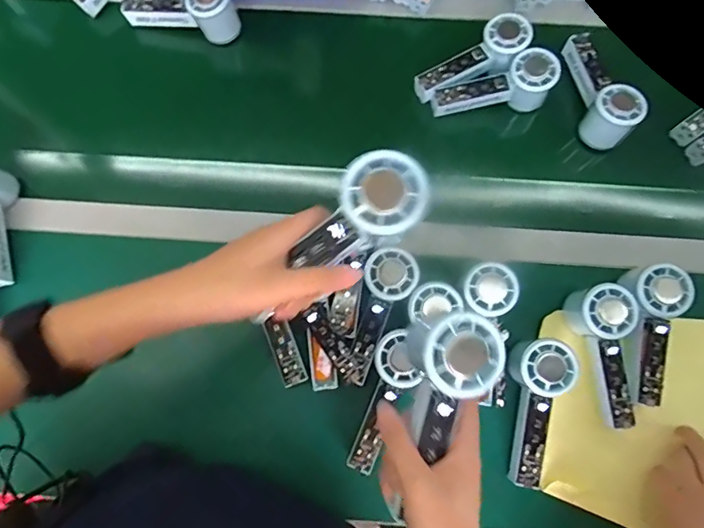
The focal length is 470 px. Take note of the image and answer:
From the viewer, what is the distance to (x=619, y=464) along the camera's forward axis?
0.499 m

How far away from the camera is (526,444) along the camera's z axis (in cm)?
48.3

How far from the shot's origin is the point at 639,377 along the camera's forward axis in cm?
49.5

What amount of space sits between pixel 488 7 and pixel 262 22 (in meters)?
0.319

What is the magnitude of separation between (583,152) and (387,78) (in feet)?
1.041

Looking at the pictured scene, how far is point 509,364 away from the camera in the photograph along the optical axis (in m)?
0.526

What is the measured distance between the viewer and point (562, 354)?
1.573ft

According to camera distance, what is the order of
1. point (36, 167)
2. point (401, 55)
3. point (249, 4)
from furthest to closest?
point (36, 167)
point (401, 55)
point (249, 4)

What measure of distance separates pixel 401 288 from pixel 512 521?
0.899 feet

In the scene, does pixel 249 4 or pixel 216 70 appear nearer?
pixel 249 4

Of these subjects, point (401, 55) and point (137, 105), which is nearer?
point (401, 55)

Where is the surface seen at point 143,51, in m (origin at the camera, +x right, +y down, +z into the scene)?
(-0.312, -0.318, 0.704)

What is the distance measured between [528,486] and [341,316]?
0.260 meters

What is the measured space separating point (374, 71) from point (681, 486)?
26.16 inches

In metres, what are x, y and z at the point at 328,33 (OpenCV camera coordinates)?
(-0.035, -0.345, 0.702)

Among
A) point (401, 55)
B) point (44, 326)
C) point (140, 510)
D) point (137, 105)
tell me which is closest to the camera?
point (44, 326)

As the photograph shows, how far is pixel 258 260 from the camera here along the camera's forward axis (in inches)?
12.44

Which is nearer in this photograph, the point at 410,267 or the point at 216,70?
the point at 410,267

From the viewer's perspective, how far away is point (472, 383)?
32.1 cm

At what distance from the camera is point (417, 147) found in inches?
31.77

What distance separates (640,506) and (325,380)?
34.6 cm

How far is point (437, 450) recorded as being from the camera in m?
0.329

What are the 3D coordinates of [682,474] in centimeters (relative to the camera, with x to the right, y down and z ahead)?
(33.3, 21.1, 47.3)
